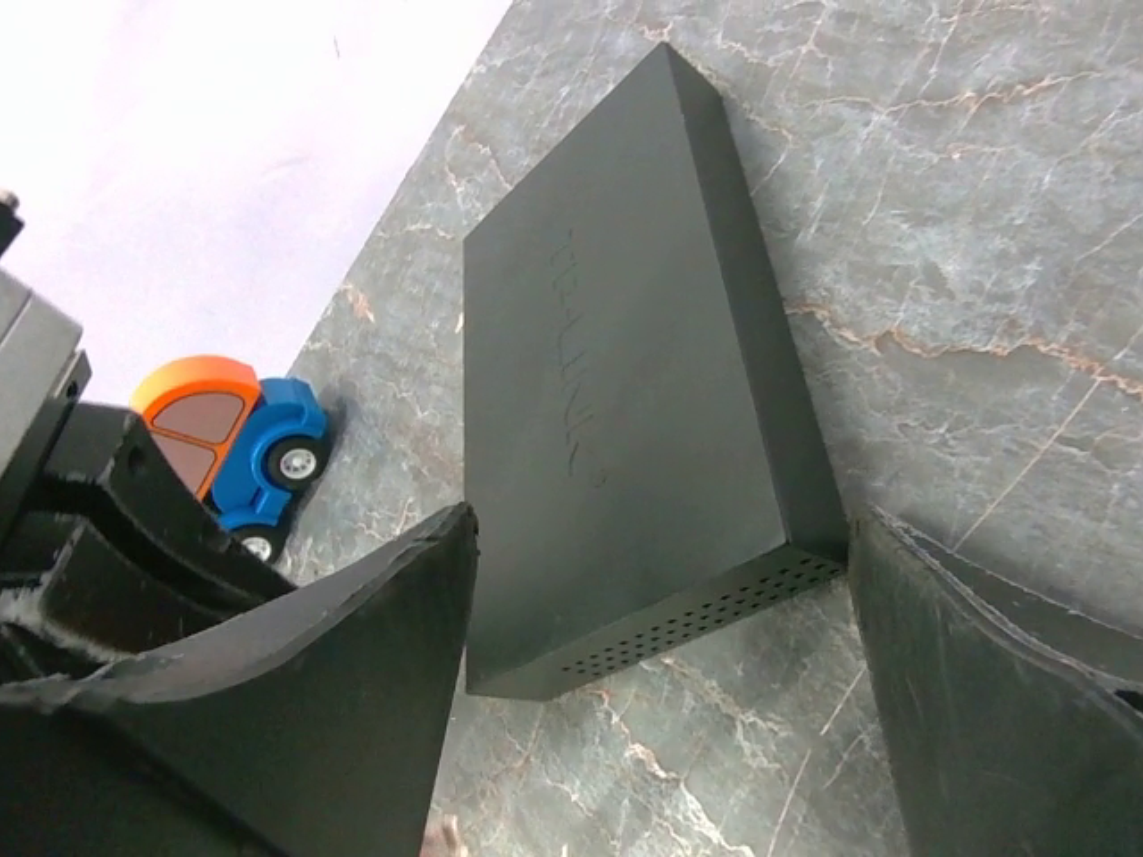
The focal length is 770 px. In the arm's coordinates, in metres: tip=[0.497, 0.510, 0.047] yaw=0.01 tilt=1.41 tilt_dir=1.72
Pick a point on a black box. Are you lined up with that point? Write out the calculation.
Black box: at (652, 495)
Where the gripper would land, going straight down: (686, 530)
Error right in the picture ≈ -0.010 m
Error up in the picture ≈ 0.010 m
Picture right, in the arm's axes = (cos(yaw), sin(yaw)) = (cos(0.01), sin(0.01)) = (1.000, 0.010)
Picture up, in the arm's axes = (-sin(yaw), cos(yaw)) = (-0.010, 1.000)
Move = error right × picture right + error up × picture up = -0.010 × (1.000, 0.010) + 0.010 × (-0.010, 1.000) = (-0.010, 0.010) m
Target = tip + move = (0.497, 0.510) + (-0.010, 0.010) = (0.487, 0.520) m
Length of the move = √((-0.010)² + 0.010²) = 0.014 m
Lined up (within 0.02 m)? 0.014 < 0.02, so yes
